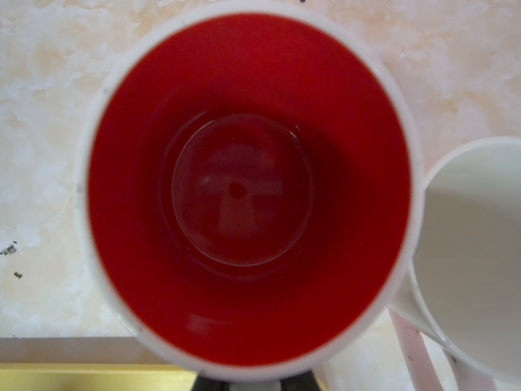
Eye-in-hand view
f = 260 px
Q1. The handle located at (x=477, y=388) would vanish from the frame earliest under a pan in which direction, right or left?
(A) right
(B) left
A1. B

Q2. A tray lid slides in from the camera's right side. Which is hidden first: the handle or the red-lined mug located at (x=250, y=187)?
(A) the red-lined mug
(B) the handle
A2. B

